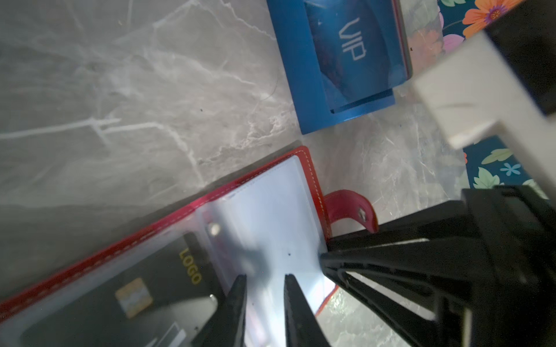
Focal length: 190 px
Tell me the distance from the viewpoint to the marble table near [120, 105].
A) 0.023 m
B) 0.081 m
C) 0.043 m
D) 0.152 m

B

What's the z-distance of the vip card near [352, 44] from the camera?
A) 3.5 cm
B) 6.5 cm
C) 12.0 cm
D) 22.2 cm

C

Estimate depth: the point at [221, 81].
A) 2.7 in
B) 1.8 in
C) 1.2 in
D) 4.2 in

D

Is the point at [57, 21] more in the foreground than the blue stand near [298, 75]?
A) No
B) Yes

B

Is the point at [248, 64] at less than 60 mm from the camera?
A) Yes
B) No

B

